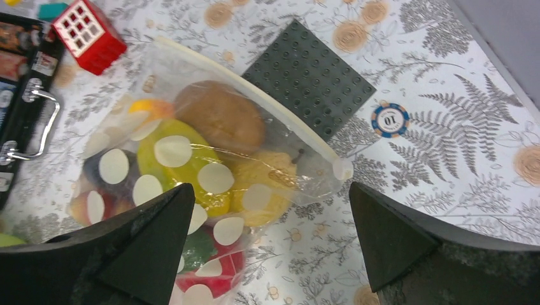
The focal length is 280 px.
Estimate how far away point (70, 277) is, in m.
0.060
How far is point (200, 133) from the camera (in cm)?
22.5
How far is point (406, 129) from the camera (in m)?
0.301
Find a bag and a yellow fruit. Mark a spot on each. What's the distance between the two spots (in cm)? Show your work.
Bag: at (197, 130), depth: about 22.6 cm
Yellow fruit: at (267, 169), depth: about 23.0 cm
Gap across the image: about 6.6 cm
Depth gap = 23.0 - 22.6 = 0.4 cm
Straight-line distance = sqrt(gap across the image^2 + depth gap^2) = sqrt(6.6^2 + 0.4^2) = 6.6 cm
